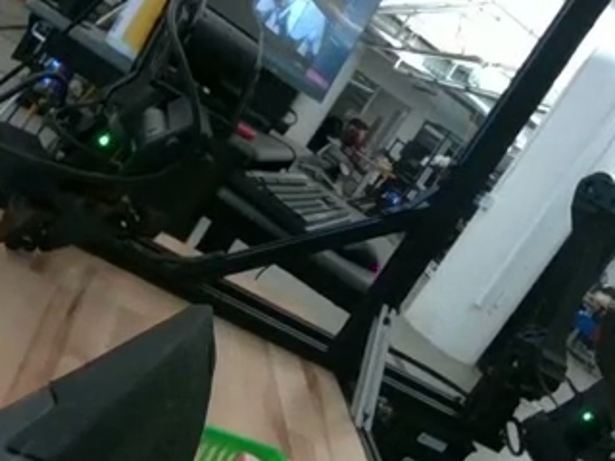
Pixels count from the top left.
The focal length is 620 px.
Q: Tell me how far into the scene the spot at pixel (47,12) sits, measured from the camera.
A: 1061 mm
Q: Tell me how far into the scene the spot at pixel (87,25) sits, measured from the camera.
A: 1080 mm
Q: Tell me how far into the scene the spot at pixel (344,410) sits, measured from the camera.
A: 694 mm
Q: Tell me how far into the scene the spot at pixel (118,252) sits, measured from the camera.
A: 686 mm
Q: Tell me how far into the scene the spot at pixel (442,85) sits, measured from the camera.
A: 4674 mm
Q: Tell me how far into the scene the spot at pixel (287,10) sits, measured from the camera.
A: 1182 mm
